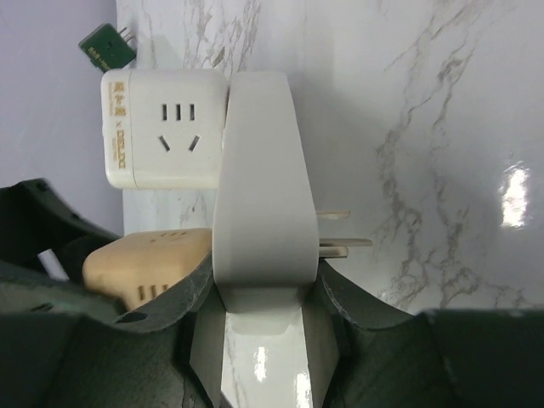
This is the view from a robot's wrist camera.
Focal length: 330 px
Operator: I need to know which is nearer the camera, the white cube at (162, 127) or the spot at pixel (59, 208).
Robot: The white cube at (162, 127).
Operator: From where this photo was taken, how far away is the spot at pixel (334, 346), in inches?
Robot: About 2.8 in.
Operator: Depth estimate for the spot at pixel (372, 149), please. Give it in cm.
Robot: About 14.8 cm.
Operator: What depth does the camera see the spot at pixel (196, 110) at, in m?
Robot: About 0.153 m.
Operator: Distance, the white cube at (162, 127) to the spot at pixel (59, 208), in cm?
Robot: About 13.2 cm.
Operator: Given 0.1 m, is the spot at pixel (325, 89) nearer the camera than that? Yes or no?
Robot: No.
